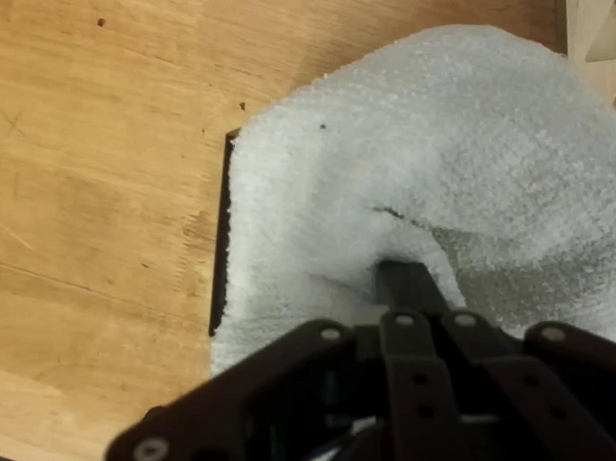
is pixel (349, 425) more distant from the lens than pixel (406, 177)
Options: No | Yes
No

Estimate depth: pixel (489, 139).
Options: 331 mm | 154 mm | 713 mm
154 mm

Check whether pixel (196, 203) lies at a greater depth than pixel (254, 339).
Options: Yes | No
Yes

